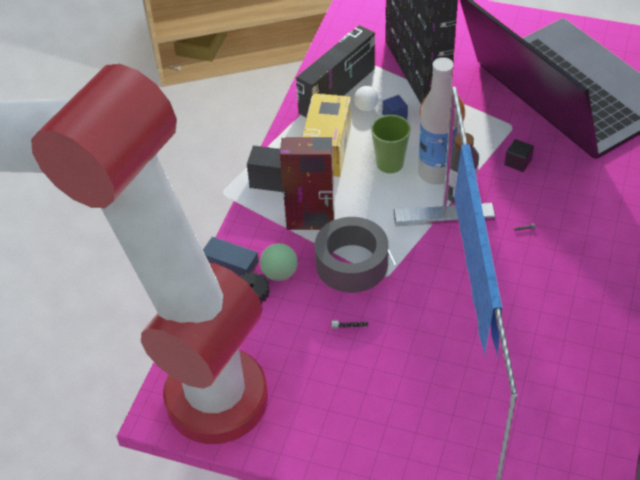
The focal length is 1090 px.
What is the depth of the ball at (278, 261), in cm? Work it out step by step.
Actual span ≈ 5.4 cm
Edges: (278, 244), (278, 280)
Span in pixels = 280 − 244 = 36 px
Distance from the camera = focal length × actual span / span in pixels = 1090 × 5.4 / 36 = 163.5 cm
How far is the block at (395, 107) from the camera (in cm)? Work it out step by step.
Actual span ≈ 4.3 cm
Edges: (382, 107), (407, 107)
Span in pixels = 407 − 382 = 25 px
Distance from the camera = focal length × actual span / span in pixels = 1090 × 4.3 / 25 = 187.5 cm
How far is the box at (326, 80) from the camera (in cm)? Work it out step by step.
Actual span ≈ 18.6 cm
Edges: (298, 104), (375, 40)
Span in pixels = √((375 − 298)² + (104 − 40)²) = 100 px
Distance from the camera = focal length × actual span / span in pixels = 1090 × 18.6 / 100 = 202.7 cm
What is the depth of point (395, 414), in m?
1.513
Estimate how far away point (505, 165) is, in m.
1.813
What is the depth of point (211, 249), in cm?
168.9
